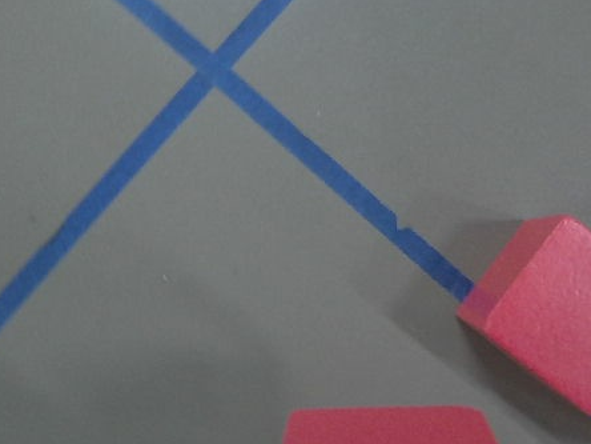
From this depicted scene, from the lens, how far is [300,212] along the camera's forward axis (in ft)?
0.862

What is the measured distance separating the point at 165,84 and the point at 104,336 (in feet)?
0.357

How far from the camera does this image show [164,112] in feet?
0.874

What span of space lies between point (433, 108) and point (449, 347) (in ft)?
0.332

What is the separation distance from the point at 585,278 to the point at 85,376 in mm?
201

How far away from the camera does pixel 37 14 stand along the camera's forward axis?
0.270 metres

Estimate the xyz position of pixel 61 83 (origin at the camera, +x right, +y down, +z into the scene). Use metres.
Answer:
(-0.099, -0.059, 0.269)

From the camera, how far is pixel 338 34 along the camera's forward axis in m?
0.262

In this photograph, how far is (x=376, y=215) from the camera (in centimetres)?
26.1

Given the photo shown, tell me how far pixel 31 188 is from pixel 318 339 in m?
0.137

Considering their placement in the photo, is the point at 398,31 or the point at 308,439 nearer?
the point at 308,439

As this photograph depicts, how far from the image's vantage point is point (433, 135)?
25.9cm

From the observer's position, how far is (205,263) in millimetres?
265

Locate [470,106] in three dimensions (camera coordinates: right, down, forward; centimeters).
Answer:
(7.5, -5.0, 25.8)

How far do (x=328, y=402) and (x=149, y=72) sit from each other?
15.8 cm

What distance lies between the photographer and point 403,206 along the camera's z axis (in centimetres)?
26.0

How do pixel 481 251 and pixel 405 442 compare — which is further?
pixel 481 251

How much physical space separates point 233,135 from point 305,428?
0.142 metres

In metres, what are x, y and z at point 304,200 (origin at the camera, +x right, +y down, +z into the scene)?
(0.004, -0.009, 0.263)

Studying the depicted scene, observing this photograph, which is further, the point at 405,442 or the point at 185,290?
the point at 185,290

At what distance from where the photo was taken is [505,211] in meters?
0.257
